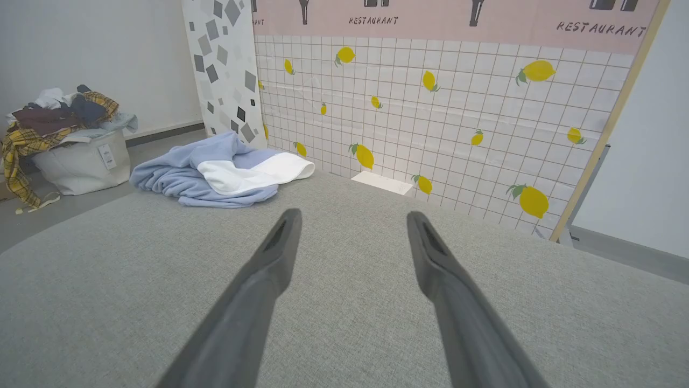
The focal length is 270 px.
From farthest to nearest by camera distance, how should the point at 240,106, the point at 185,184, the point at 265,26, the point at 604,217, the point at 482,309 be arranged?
the point at 240,106
the point at 265,26
the point at 604,217
the point at 185,184
the point at 482,309

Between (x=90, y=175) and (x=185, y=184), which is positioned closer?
(x=185, y=184)

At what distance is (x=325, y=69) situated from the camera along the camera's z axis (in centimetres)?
98.7

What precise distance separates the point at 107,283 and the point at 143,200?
0.19 meters

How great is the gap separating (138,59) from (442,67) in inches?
68.15

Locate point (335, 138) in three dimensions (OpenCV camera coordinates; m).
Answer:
(-0.039, -0.226, 1.093)

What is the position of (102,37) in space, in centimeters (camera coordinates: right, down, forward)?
(-130.1, -83.9, 134.7)

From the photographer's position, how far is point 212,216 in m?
0.38

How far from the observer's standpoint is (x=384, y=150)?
99.1 cm

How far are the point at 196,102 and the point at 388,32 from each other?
1600mm

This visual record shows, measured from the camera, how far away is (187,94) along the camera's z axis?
5.916ft

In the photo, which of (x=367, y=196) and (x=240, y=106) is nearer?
(x=367, y=196)

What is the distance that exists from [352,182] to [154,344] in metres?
0.36

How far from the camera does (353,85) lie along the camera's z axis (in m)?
0.95

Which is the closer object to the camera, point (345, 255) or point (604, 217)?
point (345, 255)

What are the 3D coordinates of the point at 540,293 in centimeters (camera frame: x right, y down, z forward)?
(20.5, 10.4, 27.4)

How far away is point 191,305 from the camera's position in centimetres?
25.4

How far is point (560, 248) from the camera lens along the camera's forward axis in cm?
35.6

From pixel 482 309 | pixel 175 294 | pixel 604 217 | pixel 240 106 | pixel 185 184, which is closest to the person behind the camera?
pixel 482 309

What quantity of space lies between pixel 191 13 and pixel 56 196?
41.43 inches

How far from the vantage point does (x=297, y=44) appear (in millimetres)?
1008

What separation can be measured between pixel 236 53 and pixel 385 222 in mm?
1200

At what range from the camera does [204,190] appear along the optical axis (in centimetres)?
40.6
